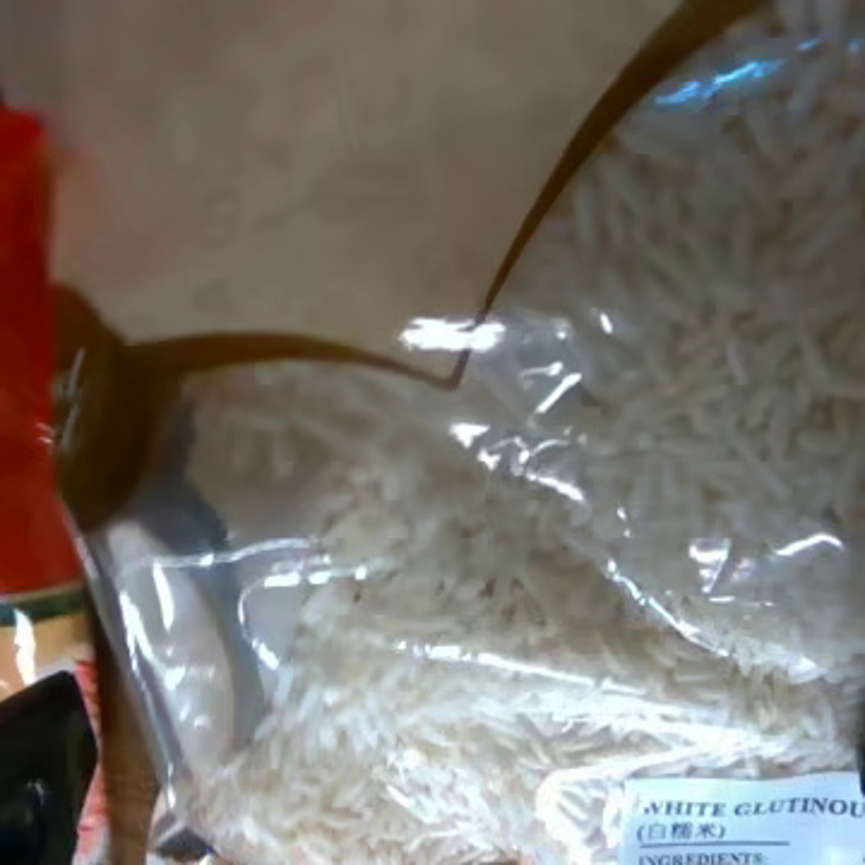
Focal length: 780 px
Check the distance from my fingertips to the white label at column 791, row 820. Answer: The white label at column 791, row 820 sits 1.7 inches from the gripper's fingertips.
